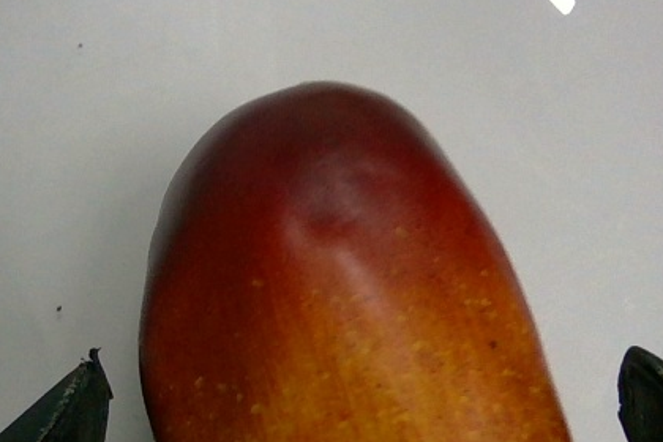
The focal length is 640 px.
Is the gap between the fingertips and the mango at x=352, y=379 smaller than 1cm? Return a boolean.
false

